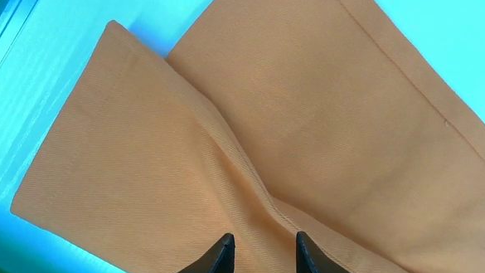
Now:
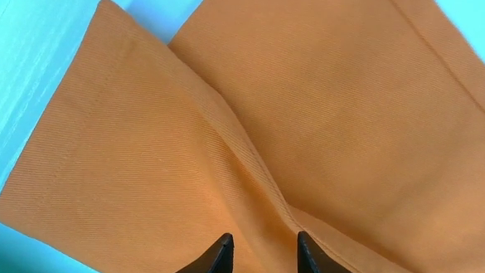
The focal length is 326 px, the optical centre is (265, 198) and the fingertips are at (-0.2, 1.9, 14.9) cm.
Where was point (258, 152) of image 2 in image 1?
[244, 151]
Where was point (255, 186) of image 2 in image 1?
[243, 181]
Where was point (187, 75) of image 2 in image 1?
[182, 84]
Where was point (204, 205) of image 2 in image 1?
[198, 198]
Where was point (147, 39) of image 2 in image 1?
[147, 54]
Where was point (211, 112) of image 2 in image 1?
[204, 116]
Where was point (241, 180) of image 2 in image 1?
[231, 176]
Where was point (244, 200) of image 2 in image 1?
[233, 193]
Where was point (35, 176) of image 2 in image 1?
[48, 173]
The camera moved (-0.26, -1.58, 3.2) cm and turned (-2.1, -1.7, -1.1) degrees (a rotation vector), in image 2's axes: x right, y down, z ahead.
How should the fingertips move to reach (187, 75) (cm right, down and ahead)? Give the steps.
Match in image 1: (182, 84)
Lens distortion: small
With the camera's turn undone = (182, 84) rotated by (2.1, 1.7, 1.1) degrees = (193, 70)
Parallax in x = 193 - 187 = 6 px, too small to triangulate
Depth ~ 20.5 cm
Right of the camera = (x - centre x) * depth / focal length = (187 - 265) * 20.5 / 326 = -4.9 cm
Down from the camera = (y - centre y) * depth / focal length = (75 - 198) * 20.5 / 326 = -7.7 cm
Offset = (right, down, depth) - fingertips = (-4.9, -7.7, 20.5) - (-0.2, 1.9, 14.9) = (-4.7, -9.6, 5.6) cm
Between the fingers? no
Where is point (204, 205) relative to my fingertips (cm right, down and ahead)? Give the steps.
Match in image 1: (198, 198)
Lens distortion: small
With the camera's turn undone = (198, 198) rotated by (2.1, 1.7, 1.1) degrees = (208, 185)
Parallax in y = 185 - 205 = -20 px
Pixels from centre = 185 - 198 = -13 px
Depth = (focal length * move down - pixels from centre * move ahead) / parallax = (326 * (-1.58) - (-13) * 3.2) / (-20) = (-515.08 - (-41.6)) / (-20) = -473.48 / (-20) = 23.7 cm
Right of the camera = (x - centre x) * depth / focal length = (204 - 265) * 23.7 / 326 = -4.4 cm
Down from the camera = (y - centre y) * depth / focal length = (205 - 198) * 23.7 / 326 = 0.5 cm
Offset = (right, down, depth) - fingertips = (-4.4, 0.5, 23.7) - (-0.2, 1.9, 14.9) = (-4.2, -1.4, 8.8) cm
Between the fingers? no
